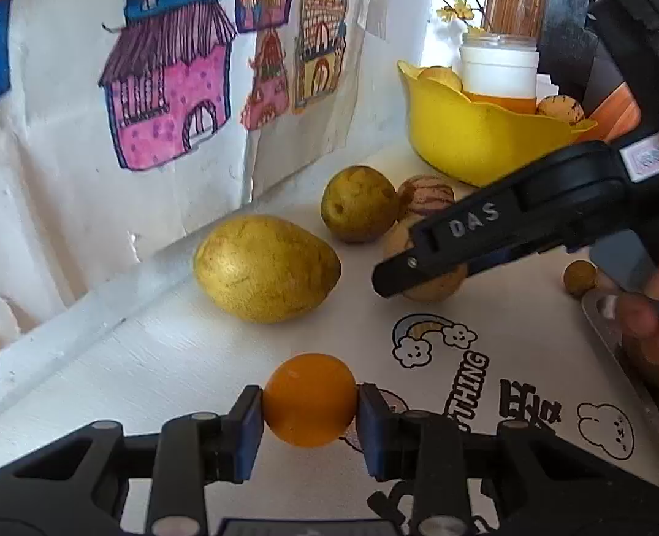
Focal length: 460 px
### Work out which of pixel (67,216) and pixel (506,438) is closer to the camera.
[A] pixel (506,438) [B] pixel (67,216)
A

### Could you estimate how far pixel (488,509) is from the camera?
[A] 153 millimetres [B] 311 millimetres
A

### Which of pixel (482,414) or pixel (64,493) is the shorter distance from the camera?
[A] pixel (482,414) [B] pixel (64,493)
B

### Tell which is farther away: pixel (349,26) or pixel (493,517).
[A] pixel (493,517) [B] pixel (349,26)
B

